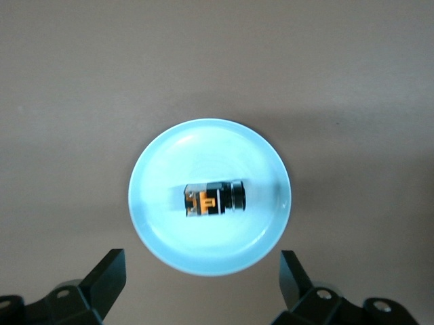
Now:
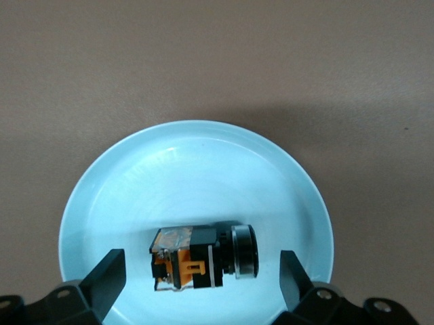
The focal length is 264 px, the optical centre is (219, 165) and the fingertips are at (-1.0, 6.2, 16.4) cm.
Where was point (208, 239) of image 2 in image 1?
[217, 186]
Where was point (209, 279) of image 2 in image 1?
[217, 209]
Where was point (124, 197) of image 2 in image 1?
[166, 164]
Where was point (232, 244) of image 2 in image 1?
[230, 191]
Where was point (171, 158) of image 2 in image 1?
[194, 141]
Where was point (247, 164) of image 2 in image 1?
[241, 145]
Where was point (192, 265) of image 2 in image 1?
[208, 201]
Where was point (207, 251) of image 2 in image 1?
[216, 192]
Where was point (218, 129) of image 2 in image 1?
[223, 124]
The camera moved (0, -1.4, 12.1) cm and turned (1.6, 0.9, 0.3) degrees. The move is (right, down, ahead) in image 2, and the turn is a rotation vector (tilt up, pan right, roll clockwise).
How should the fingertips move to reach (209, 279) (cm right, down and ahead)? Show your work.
In image 1: (217, 209)
Lens distortion: small
Corrected for the turn = (217, 209) rotated by (-1.6, -0.9, -0.3) degrees = (213, 217)
Disparity in y = 217 - 279 = -62 px
Pixels from centre = 217 - 165 = 52 px
Depth = (focal length × move down - pixels from centre × move ahead) / disparity = (264 × (-1.4) - 52 × 12.1) / (-62) = (-369.6 - 629.2) / (-62) = -998.8 / (-62) = 16.1 cm
Right of the camera = (x - centre x) × depth / focal length = (209 - 219) × 16.1 / 264 = -0.6 cm
Down from the camera = (y - centre y) × depth / focal length = (279 - 165) × 16.1 / 264 = 7.0 cm
From the fingertips = (right, down, depth) - fingertips = (-0.6, 7.0, 16.1) - (-1.0, 6.2, 16.4) = (0.4, 0.8, -0.3) cm
Between the fingers? yes
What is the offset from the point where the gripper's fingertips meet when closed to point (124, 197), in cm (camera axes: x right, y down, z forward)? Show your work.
In image 1: (166, 164)
Lens distortion: small
Corrected for the turn = (166, 164) rotated by (-1.6, -0.9, -0.3) degrees = (162, 172)
Disparity in x = 162 - 124 = 38 px
Pixels from centre = 162 - 219 = -57 px
Depth = (focal length × move right - pixels from centre × move ahead) / disparity = (264 × 0 - (-57) × 12.1) / 38 = (0 - (-689.7)) / 38 = 689.7 / 38 = 18.2 cm
Right of the camera = (x - centre x) × depth / focal length = (124 - 219) × 18.2 / 264 = -6.5 cm
Down from the camera = (y - centre y) × depth / focal length = (197 - 165) × 18.2 / 264 = 2.2 cm
From the fingertips = (right, down, depth) - fingertips = (-6.5, 2.2, 18.2) - (-1.0, 6.2, 16.4) = (-5.5, -4.0, 1.8) cm
Between the fingers? no
